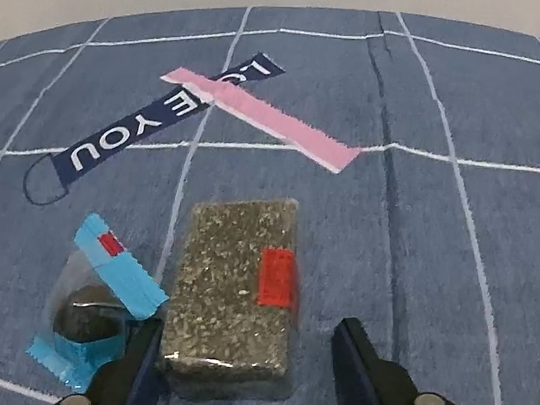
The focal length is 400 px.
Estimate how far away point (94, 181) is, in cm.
18.2
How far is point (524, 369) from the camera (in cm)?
10.9
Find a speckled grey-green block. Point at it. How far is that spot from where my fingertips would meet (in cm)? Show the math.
Where the fingertips would meet: at (253, 334), depth ≈ 12.9 cm
Speckled grey-green block: at (225, 344), depth ≈ 10.2 cm
Ahead = object depth - fingertip depth = 10.2 - 12.9 = -2.7 cm
Right of the fingertips ≈ -0.8 cm
Down from the fingertips ≈ -0.5 cm
Total distance = sqrt(ahead^2 + right^2 + down^2) = sqrt((-2.7)^2 + (-0.8)^2 + (-0.5)^2) = 2.9 cm
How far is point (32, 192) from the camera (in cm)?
18.4
